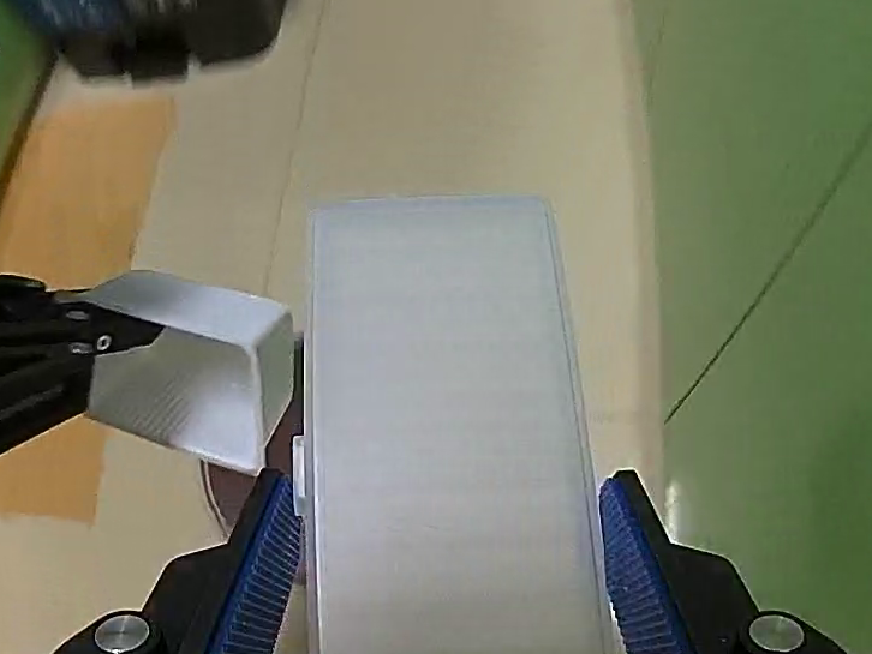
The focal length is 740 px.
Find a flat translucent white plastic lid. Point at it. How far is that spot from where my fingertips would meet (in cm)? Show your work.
Where the fingertips would meet: pixel (456, 516), depth ~ 12.9 cm
Flat translucent white plastic lid: pixel (449, 457), depth ~ 11.9 cm
Ahead = object depth - fingertip depth = 11.9 - 12.9 = -1.0 cm
Right of the fingertips ~ -0.1 cm
Down from the fingertips ~ -1.3 cm
Distance = sqrt(ahead**2 + right**2 + down**2) = sqrt((-1.0)**2 + (-0.1)**2 + (-1.3)**2) = 1.6 cm
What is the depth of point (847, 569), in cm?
25.8
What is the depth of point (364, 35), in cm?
100.9
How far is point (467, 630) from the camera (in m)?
0.106
